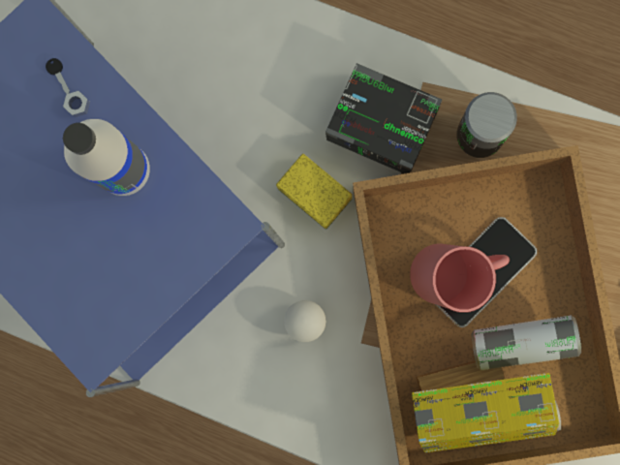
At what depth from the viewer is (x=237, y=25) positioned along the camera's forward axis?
144.2 cm

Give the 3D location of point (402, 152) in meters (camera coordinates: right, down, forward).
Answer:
(0.124, -0.107, 1.350)

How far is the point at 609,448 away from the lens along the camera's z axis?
128.3 centimetres

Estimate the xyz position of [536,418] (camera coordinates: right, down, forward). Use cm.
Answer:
(27.2, 22.3, 121.1)

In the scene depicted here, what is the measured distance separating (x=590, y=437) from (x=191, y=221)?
2.032ft

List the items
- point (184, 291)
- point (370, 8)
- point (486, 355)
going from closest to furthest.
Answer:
point (184, 291) → point (486, 355) → point (370, 8)

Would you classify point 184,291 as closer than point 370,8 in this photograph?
Yes

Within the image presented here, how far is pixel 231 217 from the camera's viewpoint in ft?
3.840

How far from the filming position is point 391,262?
54.82 inches

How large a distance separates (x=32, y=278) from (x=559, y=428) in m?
0.701

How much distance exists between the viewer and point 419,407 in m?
1.240

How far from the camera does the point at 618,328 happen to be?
4.499 feet

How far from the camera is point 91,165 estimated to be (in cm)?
102.6

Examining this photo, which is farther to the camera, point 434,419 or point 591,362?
point 591,362

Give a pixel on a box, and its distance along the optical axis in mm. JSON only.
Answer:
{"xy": [383, 119], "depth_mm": 1356}

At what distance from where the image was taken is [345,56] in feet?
4.691

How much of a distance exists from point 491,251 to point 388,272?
5.64 inches

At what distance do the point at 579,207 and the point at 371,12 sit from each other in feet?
3.757

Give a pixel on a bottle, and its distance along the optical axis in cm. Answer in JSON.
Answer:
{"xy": [106, 157], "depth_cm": 102.8}
